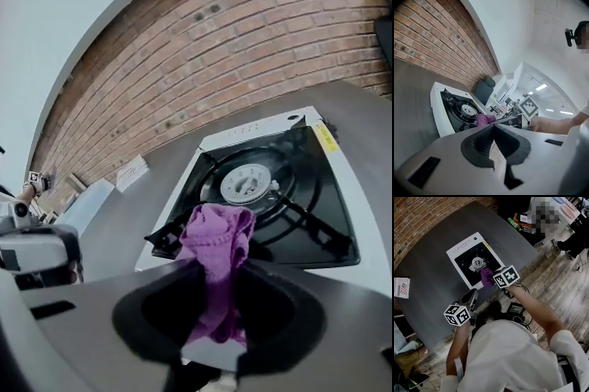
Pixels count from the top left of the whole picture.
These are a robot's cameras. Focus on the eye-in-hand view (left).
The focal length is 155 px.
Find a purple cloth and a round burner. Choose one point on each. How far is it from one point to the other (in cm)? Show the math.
Purple cloth: at (216, 250), depth ≈ 9.5 cm
Round burner: at (248, 180), depth ≈ 20.8 cm
Gap in the image plane ≈ 6.1 cm
Depth gap = 20.8 − 9.5 = 11.3 cm
Distance = √(gap in the image plane² + depth gap²) = √(6.1² + 11.3²) = 12.8 cm
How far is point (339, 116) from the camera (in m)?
0.341
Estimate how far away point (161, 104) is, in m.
0.719
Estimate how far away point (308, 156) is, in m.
0.180
